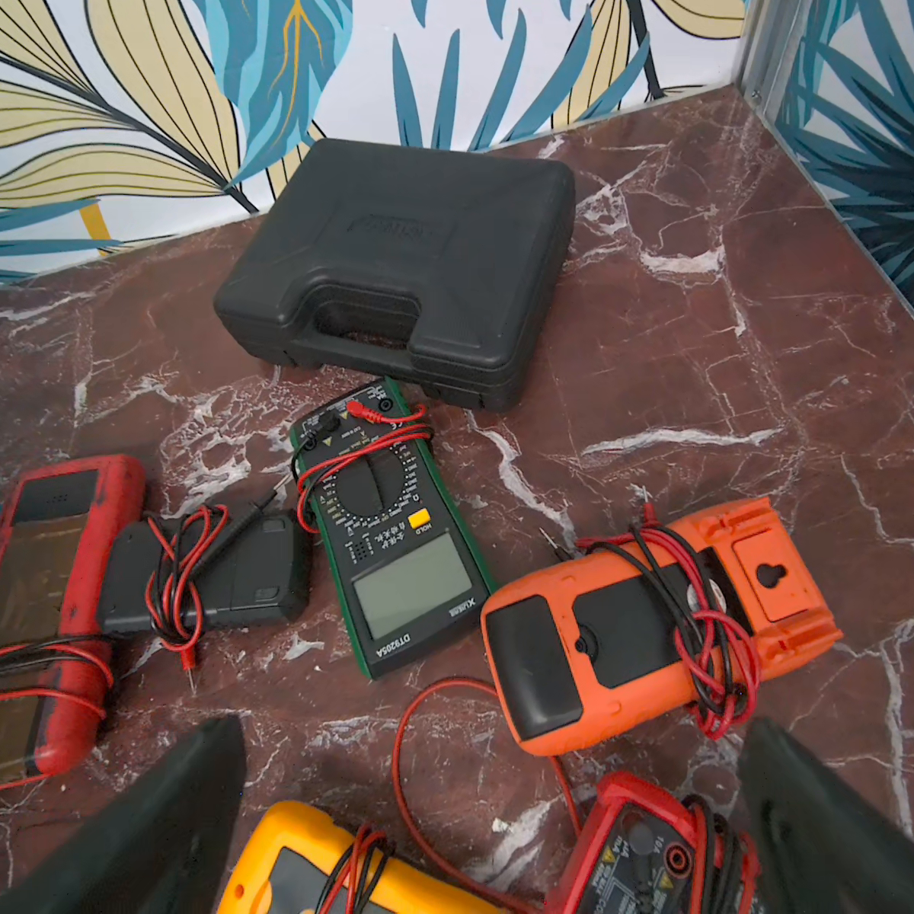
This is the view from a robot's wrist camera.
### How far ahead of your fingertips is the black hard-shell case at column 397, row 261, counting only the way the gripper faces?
Around 31.8 centimeters to go.

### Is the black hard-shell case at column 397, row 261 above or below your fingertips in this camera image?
The black hard-shell case at column 397, row 261 appears above the fingertips in the camera image.

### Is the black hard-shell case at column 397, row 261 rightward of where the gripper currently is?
No

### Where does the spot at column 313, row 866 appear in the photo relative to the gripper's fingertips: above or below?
The spot at column 313, row 866 appears below the gripper's fingertips in the photo.

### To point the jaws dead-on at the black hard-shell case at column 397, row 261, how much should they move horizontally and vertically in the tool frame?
The gripper should go 6.4 centimeters left and 3.7 centimeters up.

